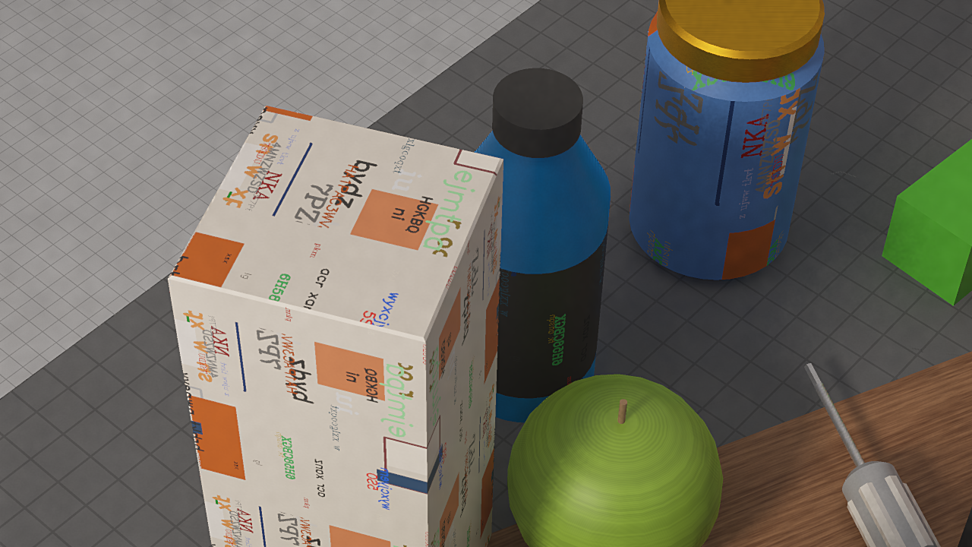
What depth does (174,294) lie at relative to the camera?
505mm

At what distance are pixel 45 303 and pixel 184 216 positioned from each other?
15.1 cm

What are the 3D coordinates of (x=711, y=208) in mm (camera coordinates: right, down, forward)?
(87, -25, 722)

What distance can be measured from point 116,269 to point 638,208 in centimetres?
98.1

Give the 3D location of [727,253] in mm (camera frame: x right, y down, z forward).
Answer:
(95, -8, 740)

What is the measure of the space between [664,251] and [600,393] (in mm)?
131

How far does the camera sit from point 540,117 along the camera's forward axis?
0.617 m

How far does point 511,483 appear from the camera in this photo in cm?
64.0

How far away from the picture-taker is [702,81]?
2.237 ft

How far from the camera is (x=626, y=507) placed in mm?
613

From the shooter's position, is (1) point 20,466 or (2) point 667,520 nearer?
(2) point 667,520

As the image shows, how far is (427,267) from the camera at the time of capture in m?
0.504

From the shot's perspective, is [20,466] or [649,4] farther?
[649,4]

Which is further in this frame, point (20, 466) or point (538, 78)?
point (20, 466)

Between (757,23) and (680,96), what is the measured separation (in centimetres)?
3.8

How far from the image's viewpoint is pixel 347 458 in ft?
1.763

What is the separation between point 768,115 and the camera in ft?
2.254

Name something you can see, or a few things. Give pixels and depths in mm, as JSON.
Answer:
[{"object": "box", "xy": [344, 339], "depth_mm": 497}]
